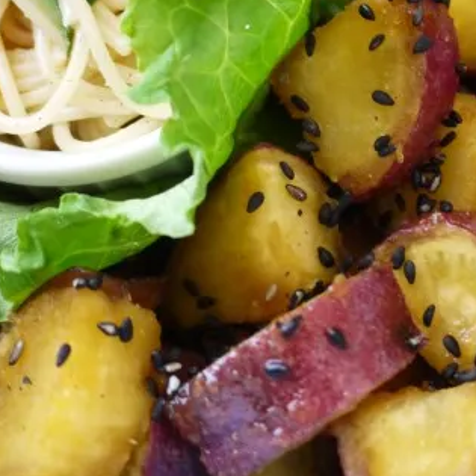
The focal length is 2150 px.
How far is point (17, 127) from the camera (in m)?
0.319
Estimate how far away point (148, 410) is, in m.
0.302
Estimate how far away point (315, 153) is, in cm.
31.8
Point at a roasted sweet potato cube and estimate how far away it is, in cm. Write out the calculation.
Position in the image: (295, 377)
Edge pixels: (197, 445), (401, 299)
Span in the image = sqrt((401 - 197)^2 + (445 - 299)^2) = 251 px
Actual span ≈ 3.4 cm
Distance = focal length * actual span / span in the image = 2150 * 3.4 / 251 = 29.1 cm
